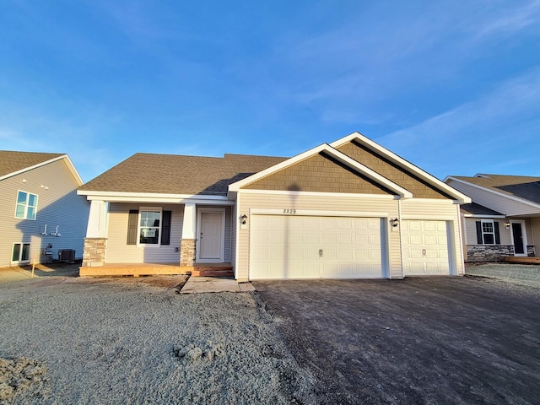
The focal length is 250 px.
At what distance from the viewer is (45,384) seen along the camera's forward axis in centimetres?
252

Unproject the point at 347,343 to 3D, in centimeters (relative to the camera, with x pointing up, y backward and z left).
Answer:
(-205, -362, -112)

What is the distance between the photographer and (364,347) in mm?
3527

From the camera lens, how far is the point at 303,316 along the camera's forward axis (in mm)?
4730

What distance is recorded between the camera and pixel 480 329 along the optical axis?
4297 mm

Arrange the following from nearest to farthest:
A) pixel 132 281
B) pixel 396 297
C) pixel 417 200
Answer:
pixel 396 297, pixel 132 281, pixel 417 200

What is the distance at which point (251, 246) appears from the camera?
8359mm

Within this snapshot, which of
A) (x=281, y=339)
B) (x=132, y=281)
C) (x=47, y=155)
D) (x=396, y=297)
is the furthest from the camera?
(x=47, y=155)

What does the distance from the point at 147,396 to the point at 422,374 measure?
9.71ft

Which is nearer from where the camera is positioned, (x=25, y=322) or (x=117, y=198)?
(x=25, y=322)

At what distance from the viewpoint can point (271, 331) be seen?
3.99m

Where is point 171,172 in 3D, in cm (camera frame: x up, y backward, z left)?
(137, -1146, 450)

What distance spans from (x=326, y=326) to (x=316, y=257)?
4.46 m

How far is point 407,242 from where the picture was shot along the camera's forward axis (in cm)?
973

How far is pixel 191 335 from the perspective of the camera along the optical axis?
3754 mm

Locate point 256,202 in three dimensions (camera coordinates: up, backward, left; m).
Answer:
(0.01, -8.54, 0.45)

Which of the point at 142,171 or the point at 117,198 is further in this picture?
the point at 142,171

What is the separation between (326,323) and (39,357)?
4.07m

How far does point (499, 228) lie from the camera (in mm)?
15281

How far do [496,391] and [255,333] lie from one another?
2871 millimetres

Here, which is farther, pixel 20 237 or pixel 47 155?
pixel 47 155

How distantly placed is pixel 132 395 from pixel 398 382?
271cm

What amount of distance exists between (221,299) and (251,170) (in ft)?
26.0
